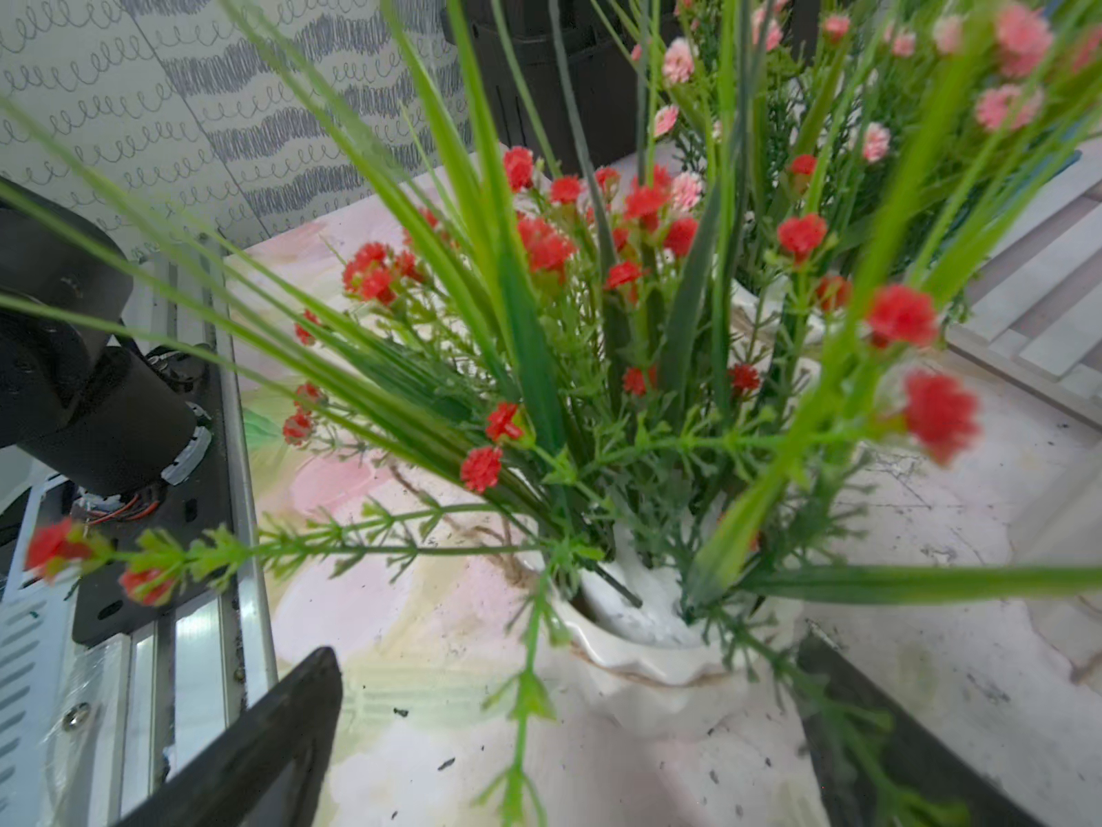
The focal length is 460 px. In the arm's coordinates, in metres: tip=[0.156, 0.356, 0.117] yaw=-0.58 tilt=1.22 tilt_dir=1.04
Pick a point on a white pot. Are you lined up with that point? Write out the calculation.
White pot: at (650, 644)
Going straight down, the gripper lands at: (596, 758)
Error right in the picture ≈ 0.020 m
Error up in the picture ≈ 0.013 m
Picture right, in the arm's axes = (cos(yaw), sin(yaw)) = (cos(-0.58), sin(-0.58)) = (0.836, -0.548)
Picture up, in the arm's axes = (-sin(yaw), cos(yaw)) = (0.548, 0.836)
Move = error right × picture right + error up × picture up = 0.020 × (0.836, -0.548) + 0.013 × (0.548, 0.836) = (0.024, 0.000) m
New position = tip + move = (0.156, 0.356) + (0.024, 0.000) = (0.180, 0.356) m
Length of the move = √(0.024² + 0.000²) = 0.024 m
Lined up (within 0.02 m)? 0.024 ≥ 0.02, so no
